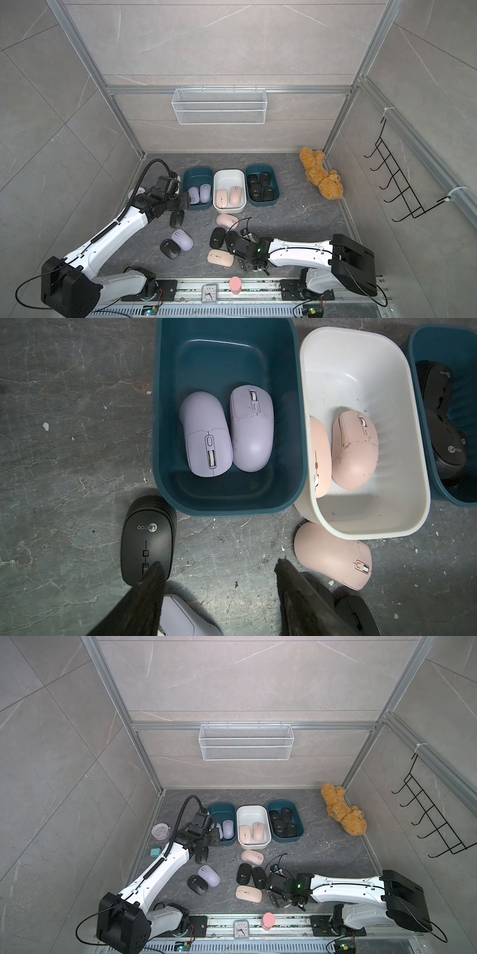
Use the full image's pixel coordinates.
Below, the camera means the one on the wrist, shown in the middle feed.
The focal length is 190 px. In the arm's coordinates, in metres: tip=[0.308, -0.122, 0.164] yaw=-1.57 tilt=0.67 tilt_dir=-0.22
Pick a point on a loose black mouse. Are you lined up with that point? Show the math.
Loose black mouse: pixel (146, 540)
Where the gripper would land if lowered straight down: (201, 534)
Offset right in the image ≈ -0.063 m
Offset up in the image ≈ -0.002 m
Image right, in the arm's axes = (cos(yaw), sin(yaw)) = (cos(-1.57), sin(-1.57)) = (0.001, -1.000)
Image up, in the arm's axes = (-sin(yaw), cos(yaw)) = (1.000, 0.001)
Move = offset right × image right + offset up × image up = -0.063 × (0.001, -1.000) + (-0.002) × (1.000, 0.001) = (-0.002, 0.063) m
New position = tip + move = (0.308, -0.122) + (-0.002, 0.063) = (0.306, -0.059) m
Distance to move = √((-0.002)² + 0.063²) = 0.063 m
Lined up (within 0.02 m)? 0.063 ≥ 0.02, so no
